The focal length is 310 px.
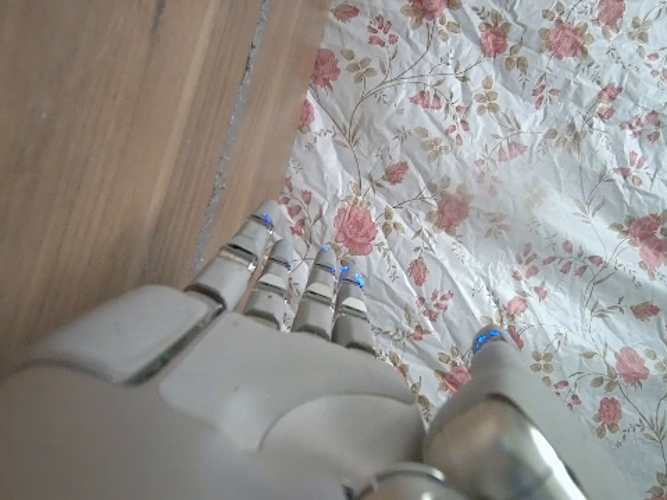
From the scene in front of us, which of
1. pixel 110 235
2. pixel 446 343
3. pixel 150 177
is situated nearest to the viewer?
pixel 110 235

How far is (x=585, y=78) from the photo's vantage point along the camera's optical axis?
53.4 cm

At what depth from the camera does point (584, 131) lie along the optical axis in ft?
1.774

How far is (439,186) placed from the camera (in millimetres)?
547

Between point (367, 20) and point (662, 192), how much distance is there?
59.4 cm

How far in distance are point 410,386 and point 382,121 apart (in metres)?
0.433

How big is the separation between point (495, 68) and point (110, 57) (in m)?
0.598

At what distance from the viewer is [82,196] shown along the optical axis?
0.142m

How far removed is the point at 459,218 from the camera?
0.550 metres

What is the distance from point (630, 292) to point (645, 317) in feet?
0.175

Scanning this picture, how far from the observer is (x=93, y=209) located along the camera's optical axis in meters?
0.150

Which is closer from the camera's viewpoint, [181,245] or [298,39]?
[181,245]

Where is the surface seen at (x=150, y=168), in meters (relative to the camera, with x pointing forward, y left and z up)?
(0.183, 0.104, 0.043)

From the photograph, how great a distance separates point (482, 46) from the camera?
1.791 feet

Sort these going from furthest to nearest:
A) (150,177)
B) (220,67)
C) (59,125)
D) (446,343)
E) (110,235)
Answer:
(446,343) > (220,67) > (150,177) > (110,235) > (59,125)

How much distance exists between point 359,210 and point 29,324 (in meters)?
0.463

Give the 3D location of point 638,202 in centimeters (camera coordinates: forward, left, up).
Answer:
(54.2, -54.6, 7.9)

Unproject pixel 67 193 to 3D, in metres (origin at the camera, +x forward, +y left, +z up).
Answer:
(0.134, 0.111, 0.021)

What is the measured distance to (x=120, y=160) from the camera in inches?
6.25

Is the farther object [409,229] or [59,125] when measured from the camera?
[409,229]

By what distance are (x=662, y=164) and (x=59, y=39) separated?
80.2cm

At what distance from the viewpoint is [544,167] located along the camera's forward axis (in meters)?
0.550

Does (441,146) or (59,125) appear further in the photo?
(441,146)
